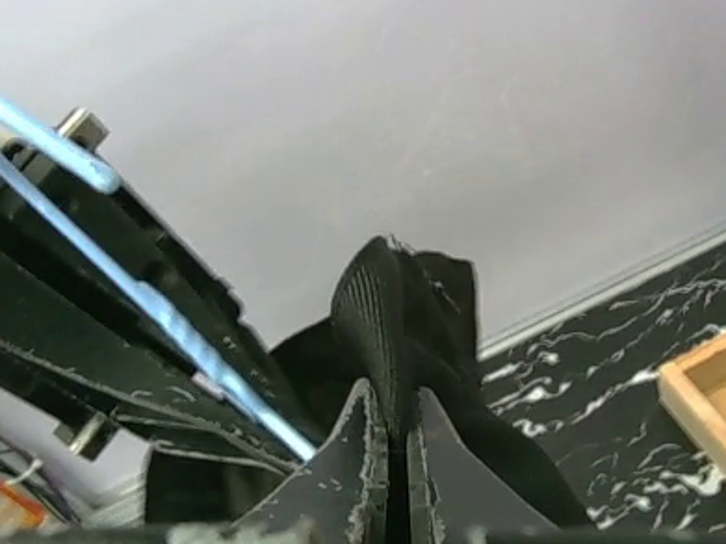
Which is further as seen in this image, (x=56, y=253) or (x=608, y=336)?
(x=608, y=336)

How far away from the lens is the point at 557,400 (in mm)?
731

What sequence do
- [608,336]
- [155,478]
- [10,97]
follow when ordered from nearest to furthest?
[155,478] → [10,97] → [608,336]

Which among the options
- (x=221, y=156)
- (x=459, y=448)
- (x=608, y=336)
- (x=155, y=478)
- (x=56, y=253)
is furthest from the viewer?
(x=608, y=336)

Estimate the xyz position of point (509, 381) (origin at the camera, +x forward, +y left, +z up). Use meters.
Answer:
(0.769, -0.158, -0.118)

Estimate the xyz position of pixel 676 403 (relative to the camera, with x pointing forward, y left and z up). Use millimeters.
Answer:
(643, -288, -121)

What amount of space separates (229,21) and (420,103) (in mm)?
184

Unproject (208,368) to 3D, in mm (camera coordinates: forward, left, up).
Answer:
(217, 45, -29)

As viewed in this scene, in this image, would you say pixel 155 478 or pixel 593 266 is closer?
pixel 155 478

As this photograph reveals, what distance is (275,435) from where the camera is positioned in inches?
8.58

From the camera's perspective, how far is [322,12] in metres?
0.601

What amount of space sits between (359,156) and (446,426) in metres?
0.593

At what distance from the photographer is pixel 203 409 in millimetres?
217

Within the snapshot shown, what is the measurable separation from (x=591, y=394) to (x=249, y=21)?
18.60 inches

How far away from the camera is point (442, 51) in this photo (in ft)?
2.121

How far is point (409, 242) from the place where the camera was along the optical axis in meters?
0.766

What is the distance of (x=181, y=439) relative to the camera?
0.803 feet

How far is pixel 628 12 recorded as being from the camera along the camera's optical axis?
66.8 cm

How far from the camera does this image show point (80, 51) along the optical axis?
1.883 ft

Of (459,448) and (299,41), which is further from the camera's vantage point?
(299,41)

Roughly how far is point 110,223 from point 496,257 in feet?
2.081

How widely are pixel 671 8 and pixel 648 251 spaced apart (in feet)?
0.894

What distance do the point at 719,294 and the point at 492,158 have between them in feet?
0.924
